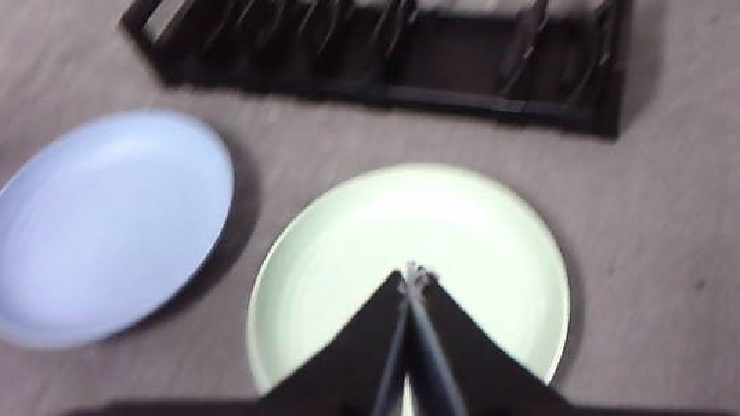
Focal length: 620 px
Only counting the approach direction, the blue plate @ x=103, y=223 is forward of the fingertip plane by 0.321 meters.
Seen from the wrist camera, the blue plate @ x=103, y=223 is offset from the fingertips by 0.241 meters left.
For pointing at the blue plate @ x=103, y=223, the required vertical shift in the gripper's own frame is down.
